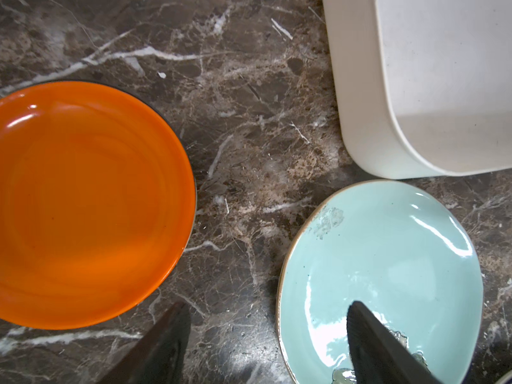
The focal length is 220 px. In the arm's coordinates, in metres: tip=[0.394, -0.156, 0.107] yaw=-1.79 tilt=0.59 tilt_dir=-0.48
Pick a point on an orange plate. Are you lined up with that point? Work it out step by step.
Orange plate: at (79, 187)
Spot straight below the gripper: (246, 266)
Gap right in the picture ≈ -0.122 m
Gap up in the picture ≈ 0.061 m
Picture right, in the arm's axes = (cos(yaw), sin(yaw)) = (cos(-1.79), sin(-1.79)) = (-0.217, -0.976)
Picture up, in the arm's axes = (-sin(yaw), cos(yaw)) = (0.976, -0.217)
Move = gap right × picture right + gap up × picture up = -0.122 × (-0.217, -0.976) + 0.061 × (0.976, -0.217) = (0.086, 0.106) m
New position = tip + move = (0.394, -0.156) + (0.086, 0.106) = (0.480, -0.050) m
Distance to move = √(0.086² + 0.106²) = 0.136 m
Lined up (within 0.02 m)? 0.136 ≥ 0.02, so no
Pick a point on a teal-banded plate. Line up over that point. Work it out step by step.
Teal-banded plate: at (382, 248)
Spot straight below the gripper: (246, 266)
Gap right in the picture ≈ 0.130 m
Gap up in the picture ≈ 0.010 m
Picture right, in the arm's axes = (cos(yaw), sin(yaw)) = (cos(-1.79), sin(-1.79)) = (-0.217, -0.976)
Picture up, in the arm's axes = (-sin(yaw), cos(yaw)) = (0.976, -0.217)
Move = gap right × picture right + gap up × picture up = 0.130 × (-0.217, -0.976) + 0.010 × (0.976, -0.217) = (-0.018, -0.129) m
New position = tip + move = (0.394, -0.156) + (-0.018, -0.129) = (0.376, -0.285) m
Distance to move = √((-0.018)² + (-0.129)²) = 0.130 m
Lined up before the move (within 0.02 m)? 0.130 ≥ 0.02, so no
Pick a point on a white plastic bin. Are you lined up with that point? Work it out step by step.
White plastic bin: at (457, 75)
Spot straight below the gripper: (246, 266)
Gap right in the picture ≈ 0.232 m
Gap up in the picture ≈ 0.184 m
Picture right, in the arm's axes = (cos(yaw), sin(yaw)) = (cos(-1.79), sin(-1.79)) = (-0.217, -0.976)
Picture up, in the arm's axes = (-sin(yaw), cos(yaw)) = (0.976, -0.217)
Move = gap right × picture right + gap up × picture up = 0.232 × (-0.217, -0.976) + 0.184 × (0.976, -0.217) = (0.129, -0.266) m
New position = tip + move = (0.394, -0.156) + (0.129, -0.266) = (0.523, -0.422) m
Distance to move = √(0.129² + (-0.266)²) = 0.296 m
Lined up (within 0.02 m)? 0.296 ≥ 0.02, so no
